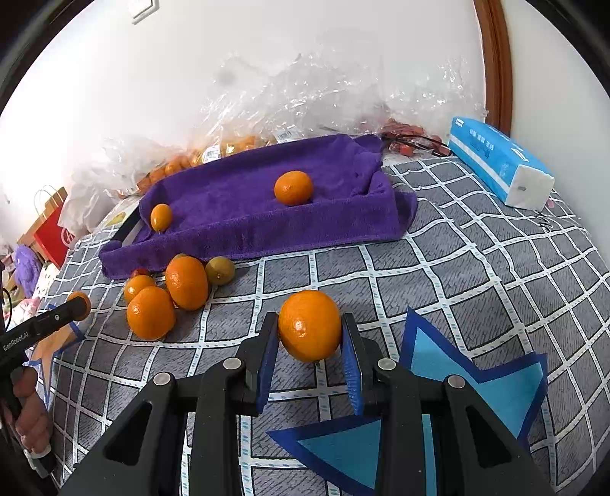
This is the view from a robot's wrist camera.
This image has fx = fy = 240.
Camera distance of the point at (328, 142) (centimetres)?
32.0 centimetres.

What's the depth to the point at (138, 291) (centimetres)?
16.1 centimetres.

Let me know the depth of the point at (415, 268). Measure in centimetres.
15.9 centimetres.

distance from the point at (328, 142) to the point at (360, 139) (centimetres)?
5.4 centimetres.

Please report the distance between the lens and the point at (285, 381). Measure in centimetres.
11.7 centimetres.

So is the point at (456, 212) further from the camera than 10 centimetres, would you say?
Yes.

